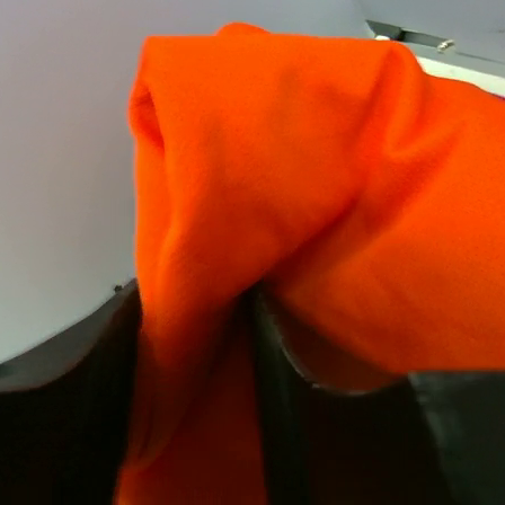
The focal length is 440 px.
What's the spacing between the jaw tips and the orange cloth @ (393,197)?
0.072m

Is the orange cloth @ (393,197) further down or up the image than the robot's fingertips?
up

